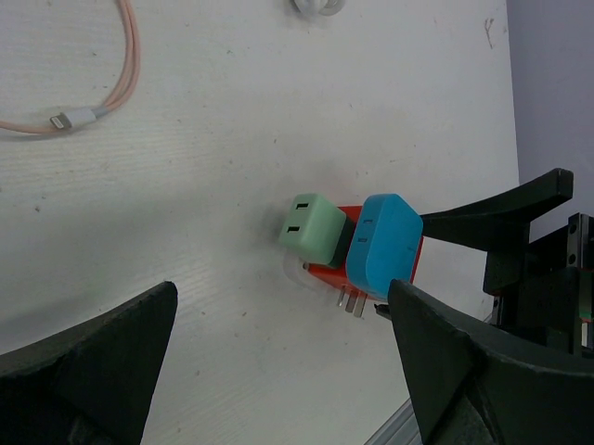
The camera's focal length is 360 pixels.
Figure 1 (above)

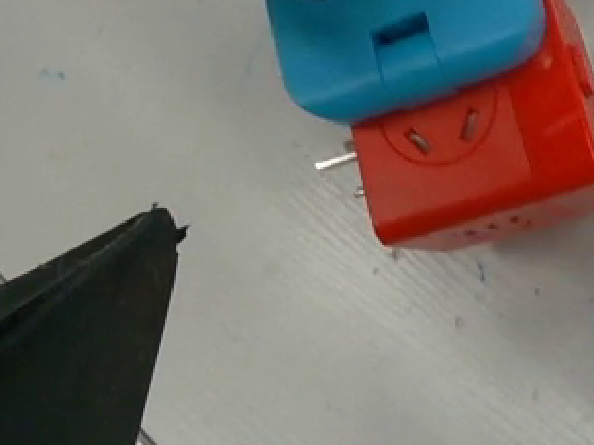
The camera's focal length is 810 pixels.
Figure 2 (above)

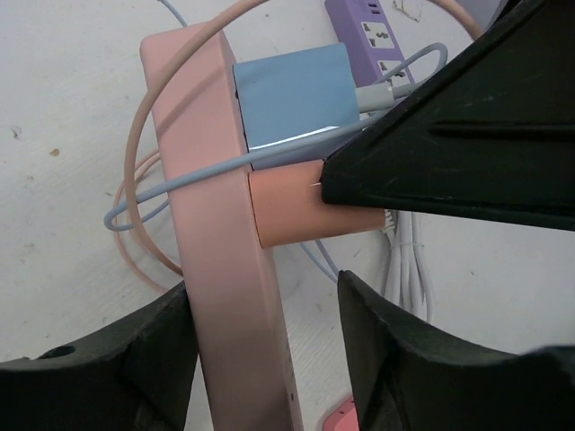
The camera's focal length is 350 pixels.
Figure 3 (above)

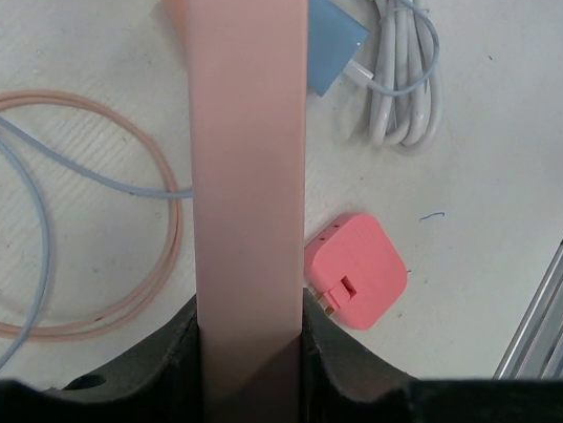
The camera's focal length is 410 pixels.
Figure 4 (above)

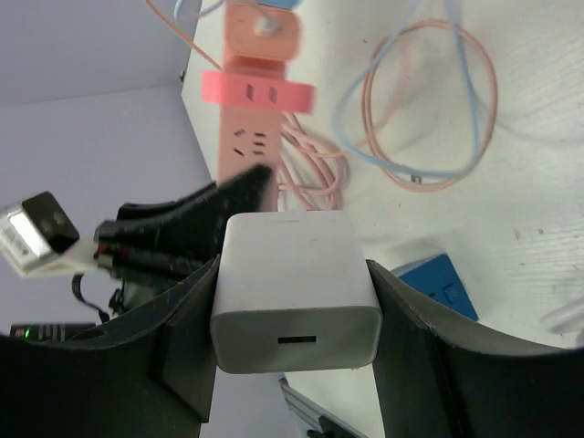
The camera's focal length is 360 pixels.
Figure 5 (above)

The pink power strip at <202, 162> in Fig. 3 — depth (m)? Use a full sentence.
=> From the lens, the pink power strip at <202, 162> in Fig. 3 is about 0.111 meters away.
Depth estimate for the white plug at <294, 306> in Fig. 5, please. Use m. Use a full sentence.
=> The white plug at <294, 306> in Fig. 5 has a depth from the camera of 0.107 meters.
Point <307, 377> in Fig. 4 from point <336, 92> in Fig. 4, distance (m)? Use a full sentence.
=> Between point <307, 377> in Fig. 4 and point <336, 92> in Fig. 4, the distance is 0.205 meters.
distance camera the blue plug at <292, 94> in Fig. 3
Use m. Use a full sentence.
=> The range from the camera to the blue plug at <292, 94> in Fig. 3 is 0.121 meters.
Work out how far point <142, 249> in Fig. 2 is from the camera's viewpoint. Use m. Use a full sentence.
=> The estimated depth of point <142, 249> in Fig. 2 from the camera is 0.138 meters.
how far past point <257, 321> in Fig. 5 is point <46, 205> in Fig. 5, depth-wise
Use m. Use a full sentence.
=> The difference in camera distance, point <46, 205> in Fig. 5 minus point <257, 321> in Fig. 5, is 0.134 meters.
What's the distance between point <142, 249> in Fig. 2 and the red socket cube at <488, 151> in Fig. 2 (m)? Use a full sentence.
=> The distance from point <142, 249> in Fig. 2 to the red socket cube at <488, 151> in Fig. 2 is 0.088 meters.
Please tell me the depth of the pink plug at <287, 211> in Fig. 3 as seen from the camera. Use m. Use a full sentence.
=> The pink plug at <287, 211> in Fig. 3 sits 0.112 meters from the camera.
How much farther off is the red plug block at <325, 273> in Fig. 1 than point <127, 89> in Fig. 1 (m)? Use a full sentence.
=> The additional distance from the camera to the red plug block at <325, 273> in Fig. 1, beyond point <127, 89> in Fig. 1, is 0.066 meters.
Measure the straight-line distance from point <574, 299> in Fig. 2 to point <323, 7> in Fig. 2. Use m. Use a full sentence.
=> The distance from point <574, 299> in Fig. 2 to point <323, 7> in Fig. 2 is 0.124 meters.
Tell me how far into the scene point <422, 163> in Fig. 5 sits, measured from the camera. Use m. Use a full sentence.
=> Point <422, 163> in Fig. 5 lies at roughly 0.274 meters from the camera.
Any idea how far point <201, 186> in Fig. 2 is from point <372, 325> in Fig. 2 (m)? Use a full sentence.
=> The actual distance between point <201, 186> in Fig. 2 and point <372, 325> in Fig. 2 is close to 0.090 meters.
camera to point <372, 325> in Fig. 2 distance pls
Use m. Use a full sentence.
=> The depth at point <372, 325> in Fig. 2 is 0.282 meters.
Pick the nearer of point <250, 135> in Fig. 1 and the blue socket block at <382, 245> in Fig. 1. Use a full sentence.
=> For point <250, 135> in Fig. 1 versus the blue socket block at <382, 245> in Fig. 1, closer to the camera is the blue socket block at <382, 245> in Fig. 1.
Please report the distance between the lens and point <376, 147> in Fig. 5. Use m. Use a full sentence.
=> In camera coordinates, point <376, 147> in Fig. 5 has a depth of 0.313 meters.
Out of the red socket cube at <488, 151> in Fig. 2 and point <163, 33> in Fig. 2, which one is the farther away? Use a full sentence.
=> Comparing how far the red socket cube at <488, 151> in Fig. 2 and point <163, 33> in Fig. 2 are from the camera, the farther is point <163, 33> in Fig. 2.
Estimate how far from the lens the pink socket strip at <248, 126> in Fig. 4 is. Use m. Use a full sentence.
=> The pink socket strip at <248, 126> in Fig. 4 lies at roughly 0.092 meters from the camera.
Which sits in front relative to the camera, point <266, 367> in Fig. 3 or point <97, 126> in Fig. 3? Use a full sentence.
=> When point <266, 367> in Fig. 3 and point <97, 126> in Fig. 3 are compared by distance to the camera, the closer is point <266, 367> in Fig. 3.
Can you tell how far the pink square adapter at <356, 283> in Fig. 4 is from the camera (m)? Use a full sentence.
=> The distance between the lens and the pink square adapter at <356, 283> in Fig. 4 is 0.253 meters.
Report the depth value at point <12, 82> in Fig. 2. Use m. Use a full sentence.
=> As far as I can tell, point <12, 82> in Fig. 2 is 0.381 meters from the camera.
